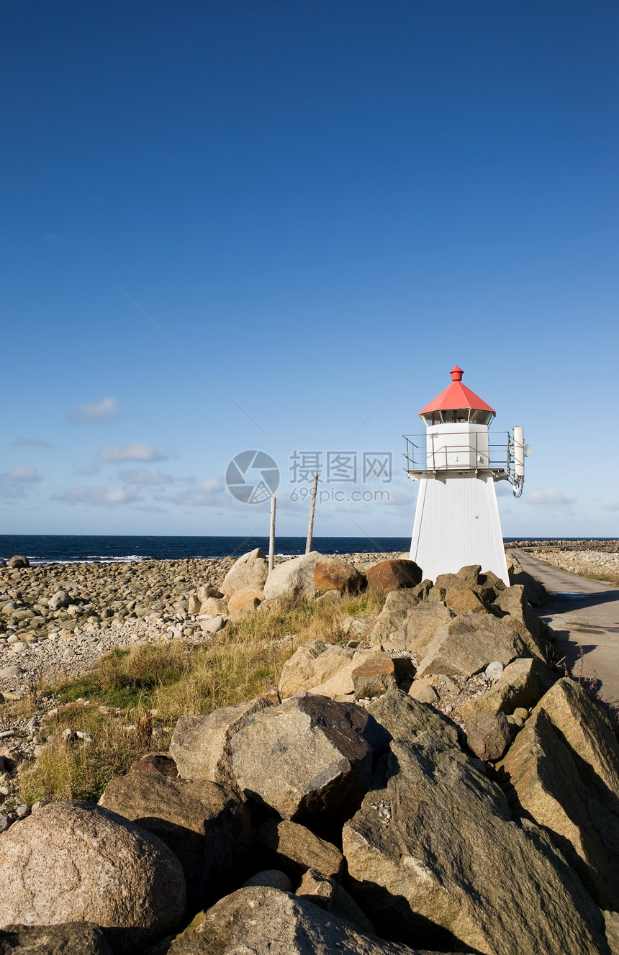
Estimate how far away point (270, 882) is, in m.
3.381
